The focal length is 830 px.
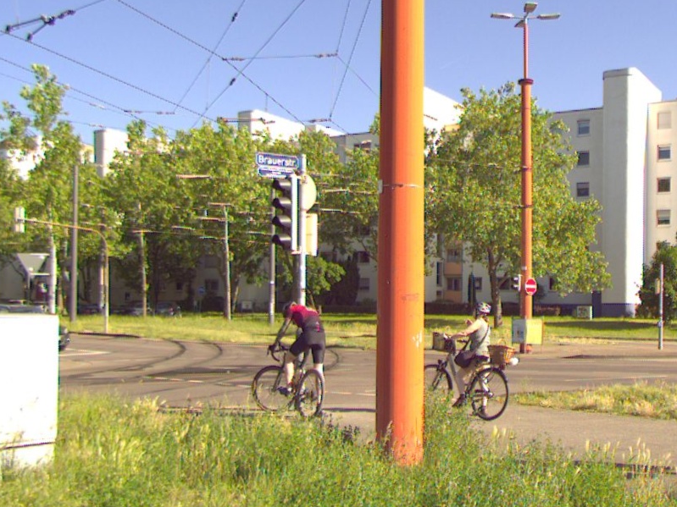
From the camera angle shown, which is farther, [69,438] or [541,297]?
[541,297]

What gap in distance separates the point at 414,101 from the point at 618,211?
64774 mm

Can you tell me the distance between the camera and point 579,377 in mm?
16848

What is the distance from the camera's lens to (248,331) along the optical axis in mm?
40869

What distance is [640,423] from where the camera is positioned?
1030cm

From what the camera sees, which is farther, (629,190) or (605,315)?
(629,190)

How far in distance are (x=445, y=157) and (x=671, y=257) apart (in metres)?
17.6

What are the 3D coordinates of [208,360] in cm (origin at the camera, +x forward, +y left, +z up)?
(2482, 368, -299)

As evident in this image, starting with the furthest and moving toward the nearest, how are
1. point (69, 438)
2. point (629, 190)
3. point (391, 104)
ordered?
point (629, 190)
point (69, 438)
point (391, 104)

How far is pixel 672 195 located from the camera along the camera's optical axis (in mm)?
69779

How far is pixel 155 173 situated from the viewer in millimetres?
63722

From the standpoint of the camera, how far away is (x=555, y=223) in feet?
187

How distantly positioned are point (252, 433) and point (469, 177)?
4548 centimetres

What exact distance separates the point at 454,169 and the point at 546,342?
2468cm

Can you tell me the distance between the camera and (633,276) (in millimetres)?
59772

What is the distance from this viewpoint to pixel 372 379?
24.7ft

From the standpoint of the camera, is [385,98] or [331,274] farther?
[331,274]

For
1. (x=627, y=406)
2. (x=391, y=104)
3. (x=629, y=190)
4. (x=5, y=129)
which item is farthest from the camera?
(x=629, y=190)

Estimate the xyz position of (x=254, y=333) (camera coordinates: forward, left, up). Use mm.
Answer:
(38239, 3644, -3492)

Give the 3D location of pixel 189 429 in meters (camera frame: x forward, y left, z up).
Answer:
(7.96, 1.36, -1.59)

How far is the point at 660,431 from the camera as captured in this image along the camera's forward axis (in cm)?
955

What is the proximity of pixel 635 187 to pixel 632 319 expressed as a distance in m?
15.7

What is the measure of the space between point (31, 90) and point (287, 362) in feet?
130
